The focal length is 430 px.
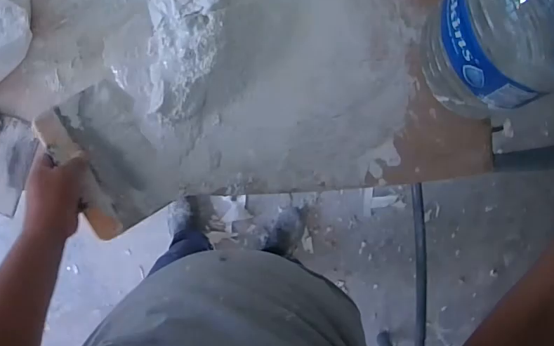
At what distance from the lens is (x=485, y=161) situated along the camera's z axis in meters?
0.56

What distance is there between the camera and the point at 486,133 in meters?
0.56

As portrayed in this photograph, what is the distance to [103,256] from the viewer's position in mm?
1410

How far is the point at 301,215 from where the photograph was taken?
4.613 ft

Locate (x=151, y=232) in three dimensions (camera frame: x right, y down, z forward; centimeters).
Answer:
(-40.9, 20.6, 140.1)

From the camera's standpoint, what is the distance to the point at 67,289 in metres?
1.42

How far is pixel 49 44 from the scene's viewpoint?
1.822ft

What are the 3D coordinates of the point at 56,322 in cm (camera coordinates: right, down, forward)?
(-77.6, 60.8, 142.1)

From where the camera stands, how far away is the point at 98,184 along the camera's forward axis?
512 millimetres

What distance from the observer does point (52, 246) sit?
16.85 inches

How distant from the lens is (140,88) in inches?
21.60

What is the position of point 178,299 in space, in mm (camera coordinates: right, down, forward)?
(-81, 115, 368)
